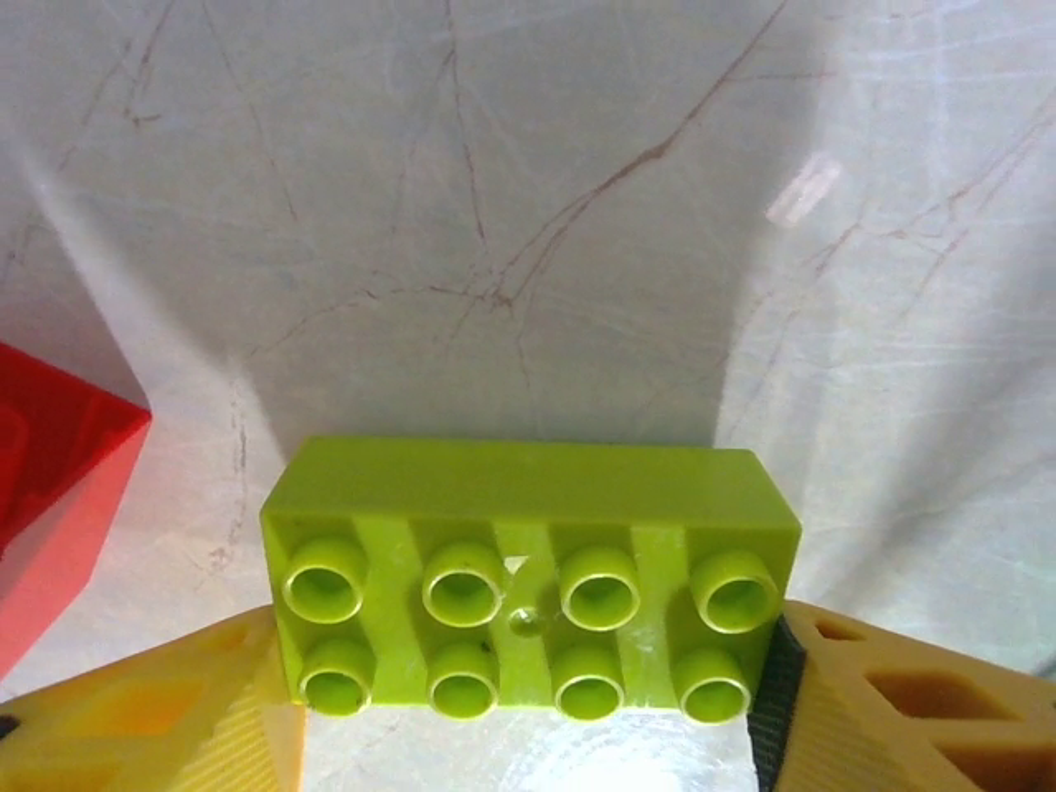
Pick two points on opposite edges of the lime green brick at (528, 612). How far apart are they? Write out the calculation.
True size: about 3.7 cm
Opposite edges: (526, 707), (533, 445)
Apparent size = sqrt((533 - 526)^2 + (707 - 445)^2) = 262 px
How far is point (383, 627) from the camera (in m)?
0.086
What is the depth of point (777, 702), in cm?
8.6
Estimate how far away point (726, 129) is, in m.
0.082
